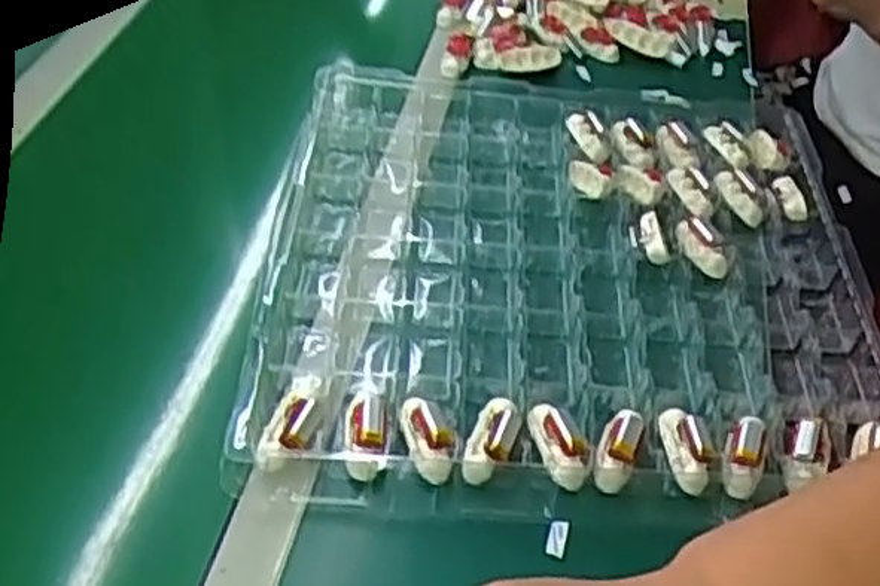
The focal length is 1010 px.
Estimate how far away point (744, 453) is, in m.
0.662
